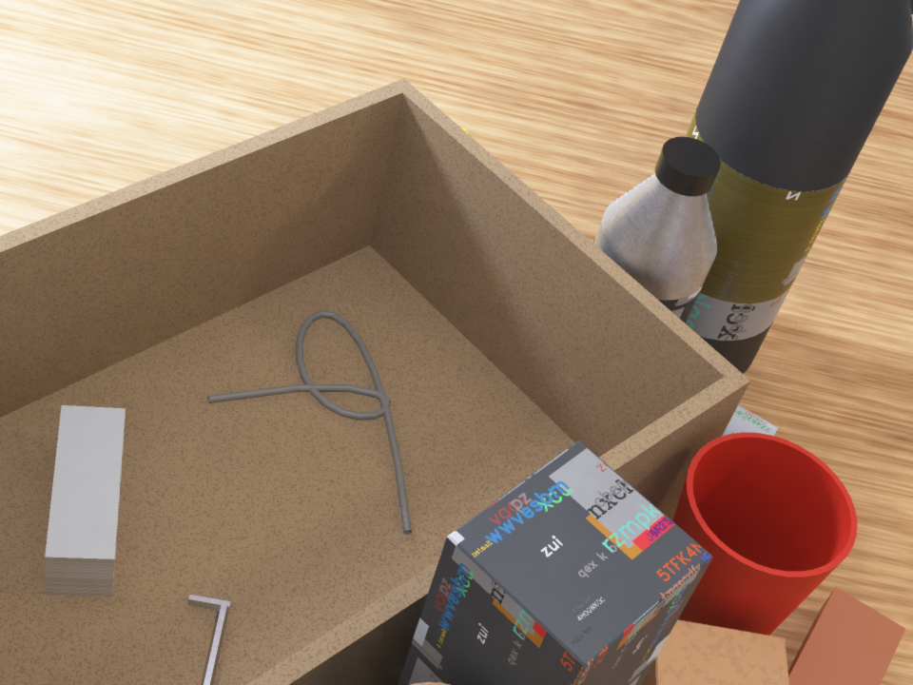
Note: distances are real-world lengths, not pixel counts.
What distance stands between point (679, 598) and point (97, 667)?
0.933 ft

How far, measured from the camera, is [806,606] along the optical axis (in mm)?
781

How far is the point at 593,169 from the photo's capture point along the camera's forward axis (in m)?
0.992

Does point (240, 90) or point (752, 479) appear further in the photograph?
point (240, 90)

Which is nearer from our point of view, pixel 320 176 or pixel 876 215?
pixel 320 176

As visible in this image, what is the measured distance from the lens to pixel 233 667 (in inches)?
27.10

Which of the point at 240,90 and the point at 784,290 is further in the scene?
the point at 240,90

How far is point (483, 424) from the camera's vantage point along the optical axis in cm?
81.8

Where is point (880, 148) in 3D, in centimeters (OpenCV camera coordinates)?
(30.6, -14.0, 107.3)

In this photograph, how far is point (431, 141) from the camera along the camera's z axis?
81.0 centimetres

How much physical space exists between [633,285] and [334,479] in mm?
184

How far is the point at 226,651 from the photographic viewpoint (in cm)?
69.3

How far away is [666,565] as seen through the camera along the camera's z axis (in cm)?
52.7

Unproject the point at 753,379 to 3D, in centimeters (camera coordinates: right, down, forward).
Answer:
(17.8, 2.2, 88.8)

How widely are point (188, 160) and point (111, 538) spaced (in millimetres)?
311

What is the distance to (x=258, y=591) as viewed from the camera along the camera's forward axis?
71.8 cm

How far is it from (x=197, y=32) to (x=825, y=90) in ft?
1.530

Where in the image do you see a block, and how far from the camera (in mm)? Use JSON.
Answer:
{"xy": [85, 502], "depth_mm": 696}
